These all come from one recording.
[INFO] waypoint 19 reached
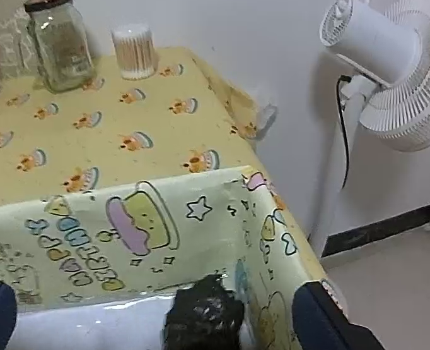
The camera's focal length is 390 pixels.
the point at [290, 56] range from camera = 72 cm
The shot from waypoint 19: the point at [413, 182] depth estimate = 108 cm
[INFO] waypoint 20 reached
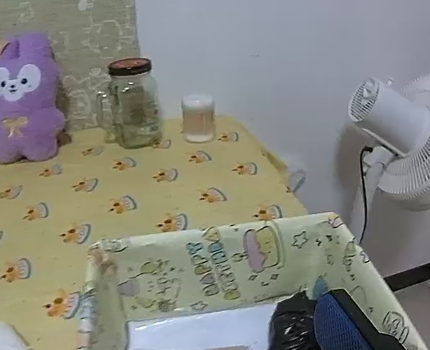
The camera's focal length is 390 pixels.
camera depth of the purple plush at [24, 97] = 57 cm
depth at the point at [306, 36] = 75 cm
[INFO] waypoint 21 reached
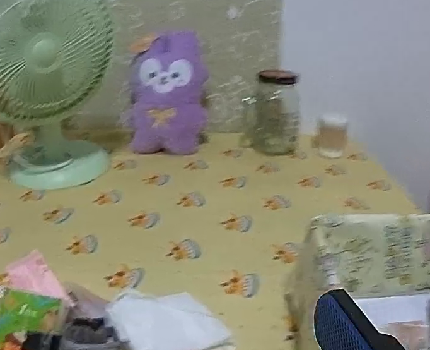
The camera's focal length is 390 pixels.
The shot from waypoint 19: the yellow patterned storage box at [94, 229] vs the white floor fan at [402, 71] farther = The white floor fan
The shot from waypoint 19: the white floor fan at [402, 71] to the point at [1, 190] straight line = 60 cm
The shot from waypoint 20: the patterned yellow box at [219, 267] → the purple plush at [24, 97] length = 45 cm
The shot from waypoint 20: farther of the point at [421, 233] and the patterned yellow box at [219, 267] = The point at [421, 233]
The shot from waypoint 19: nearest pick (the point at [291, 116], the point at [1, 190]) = The point at [1, 190]
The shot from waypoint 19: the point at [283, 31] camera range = 69 cm
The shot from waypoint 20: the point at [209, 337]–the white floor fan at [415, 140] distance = 58 cm
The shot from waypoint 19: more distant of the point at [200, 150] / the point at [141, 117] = The point at [141, 117]
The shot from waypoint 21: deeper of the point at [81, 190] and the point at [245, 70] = The point at [245, 70]
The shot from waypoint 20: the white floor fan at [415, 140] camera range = 68 cm
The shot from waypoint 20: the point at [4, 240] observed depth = 42 cm
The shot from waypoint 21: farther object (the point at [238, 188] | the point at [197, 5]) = The point at [197, 5]
